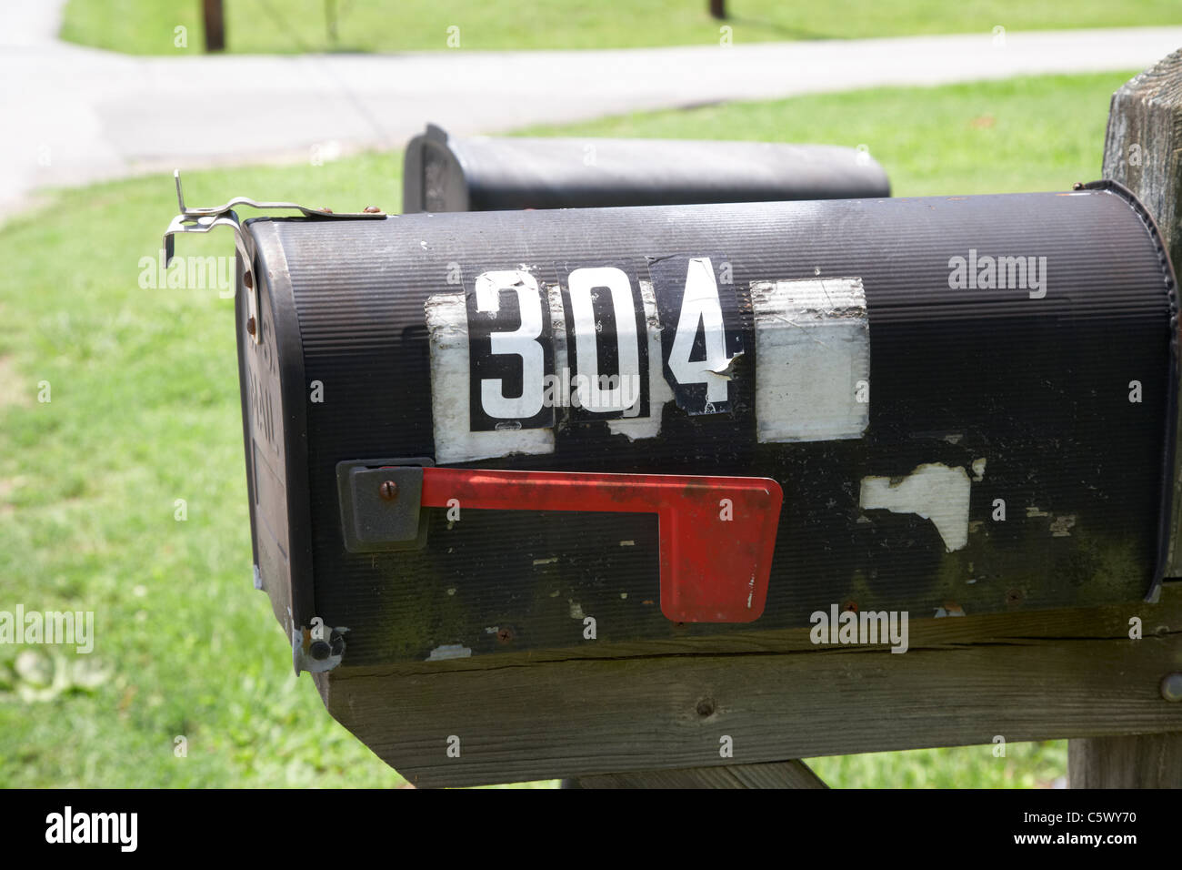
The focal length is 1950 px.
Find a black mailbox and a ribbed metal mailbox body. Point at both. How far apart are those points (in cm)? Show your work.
Black mailbox: at (626, 170), depth ≈ 166.6 cm
Ribbed metal mailbox body: at (806, 401), depth ≈ 105.3 cm
Gap in the image plane ≈ 22.5 cm
Depth gap = 166.6 - 105.3 = 61.3 cm
Distance = √(gap in the image plane² + depth gap²) = √(22.5² + 61.3²) = 65.3 cm
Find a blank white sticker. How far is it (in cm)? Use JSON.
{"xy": [811, 360], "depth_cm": 104.8}
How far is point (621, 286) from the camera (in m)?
1.038
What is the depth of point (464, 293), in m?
1.025
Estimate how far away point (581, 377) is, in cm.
102.6
